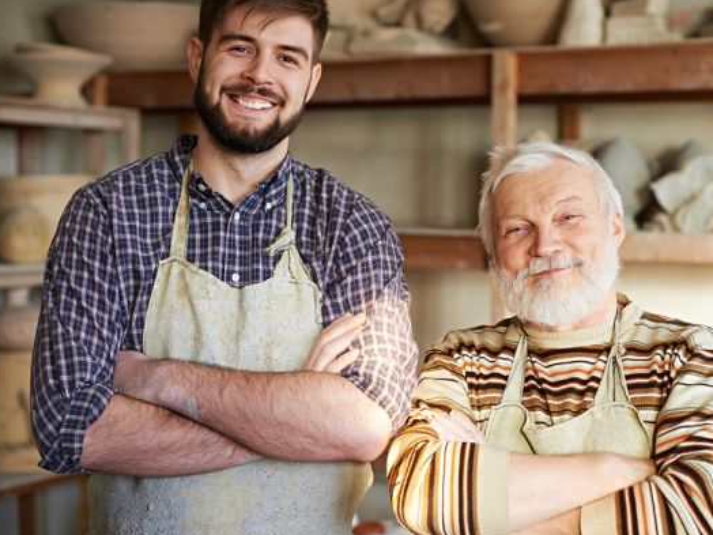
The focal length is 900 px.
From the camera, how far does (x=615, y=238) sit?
1556 mm

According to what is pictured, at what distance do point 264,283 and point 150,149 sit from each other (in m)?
2.66

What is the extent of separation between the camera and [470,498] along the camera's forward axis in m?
1.27

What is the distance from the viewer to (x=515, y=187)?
4.94 feet

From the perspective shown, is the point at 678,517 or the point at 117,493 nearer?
the point at 678,517

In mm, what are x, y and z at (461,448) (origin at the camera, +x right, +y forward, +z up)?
(154, 1312, -264)

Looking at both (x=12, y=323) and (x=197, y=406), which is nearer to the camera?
(x=197, y=406)

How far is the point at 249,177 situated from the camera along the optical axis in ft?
5.03

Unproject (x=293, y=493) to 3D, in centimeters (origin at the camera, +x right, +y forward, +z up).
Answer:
(-10, 147, -37)

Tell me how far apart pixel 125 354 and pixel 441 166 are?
2.18 metres

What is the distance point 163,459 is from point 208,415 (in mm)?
100

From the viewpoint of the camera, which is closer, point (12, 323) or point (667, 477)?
point (667, 477)

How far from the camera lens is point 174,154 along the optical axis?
1572 millimetres

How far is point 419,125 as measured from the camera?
3478 mm

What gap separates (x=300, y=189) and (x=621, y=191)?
1.44m

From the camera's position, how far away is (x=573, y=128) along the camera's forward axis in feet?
10.2

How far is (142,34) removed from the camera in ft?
10.6

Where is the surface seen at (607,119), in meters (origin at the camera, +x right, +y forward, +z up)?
(0.88, 3.12, 0.52)

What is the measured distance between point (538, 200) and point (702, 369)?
372 millimetres

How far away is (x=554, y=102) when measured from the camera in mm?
3164

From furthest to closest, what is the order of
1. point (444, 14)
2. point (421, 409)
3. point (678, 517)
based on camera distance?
1. point (444, 14)
2. point (421, 409)
3. point (678, 517)

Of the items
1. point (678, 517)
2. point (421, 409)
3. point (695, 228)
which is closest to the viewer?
point (678, 517)

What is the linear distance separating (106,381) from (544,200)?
0.75 metres
